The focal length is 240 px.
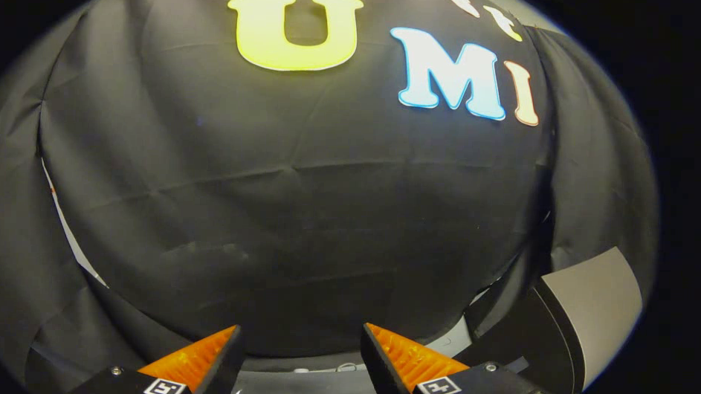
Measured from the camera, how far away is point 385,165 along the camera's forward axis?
1.997 ft

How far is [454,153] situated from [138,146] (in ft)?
2.573

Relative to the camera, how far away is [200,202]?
1.543 ft

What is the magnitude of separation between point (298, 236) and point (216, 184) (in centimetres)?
24.9

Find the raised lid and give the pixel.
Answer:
(592, 312)

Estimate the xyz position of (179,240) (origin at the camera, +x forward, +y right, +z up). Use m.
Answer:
(0.458, -0.395, -0.104)

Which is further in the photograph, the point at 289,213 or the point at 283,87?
the point at 289,213

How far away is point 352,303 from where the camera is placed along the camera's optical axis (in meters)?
0.718

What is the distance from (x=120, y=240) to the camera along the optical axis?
0.357 metres

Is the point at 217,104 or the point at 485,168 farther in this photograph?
the point at 485,168

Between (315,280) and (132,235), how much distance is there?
1.673 ft

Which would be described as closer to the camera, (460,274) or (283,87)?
(283,87)

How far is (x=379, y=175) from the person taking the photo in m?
0.611

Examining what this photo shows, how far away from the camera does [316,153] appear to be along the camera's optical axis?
0.549m

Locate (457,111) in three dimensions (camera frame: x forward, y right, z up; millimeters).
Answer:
(612, 314, 290)

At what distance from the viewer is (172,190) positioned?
1.401 feet

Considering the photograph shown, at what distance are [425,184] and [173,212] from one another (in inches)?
25.25

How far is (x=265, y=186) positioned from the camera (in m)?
0.529
